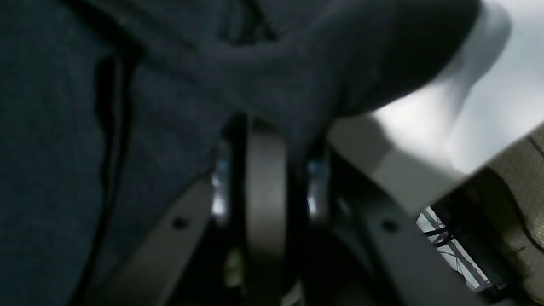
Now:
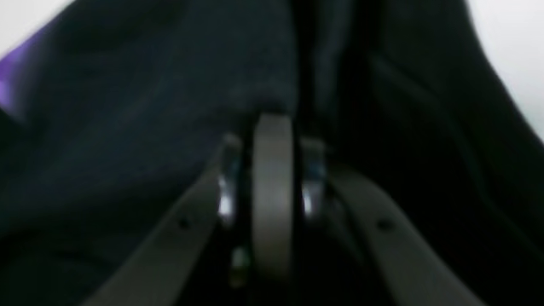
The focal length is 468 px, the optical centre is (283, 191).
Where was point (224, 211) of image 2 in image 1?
on the gripper
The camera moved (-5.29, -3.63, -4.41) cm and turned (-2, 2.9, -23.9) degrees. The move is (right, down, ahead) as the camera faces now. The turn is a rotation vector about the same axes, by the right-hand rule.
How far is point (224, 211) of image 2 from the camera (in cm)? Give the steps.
Match in image 1: it moves with the camera, so can't triangulate
Depth ≈ 9.1 cm
